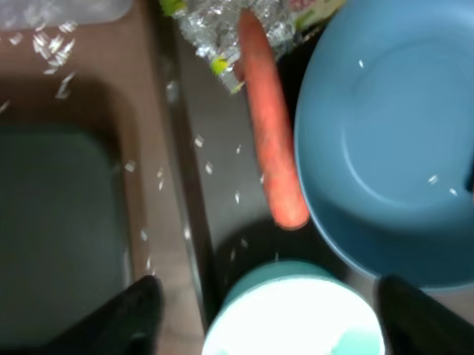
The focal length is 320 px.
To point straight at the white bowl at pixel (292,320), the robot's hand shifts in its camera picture down.
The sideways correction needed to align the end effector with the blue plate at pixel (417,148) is 106 millimeters right.
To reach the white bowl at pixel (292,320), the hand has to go right.
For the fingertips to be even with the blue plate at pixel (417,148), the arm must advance 144 millimeters.
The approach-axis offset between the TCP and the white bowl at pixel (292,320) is 93 millimeters.
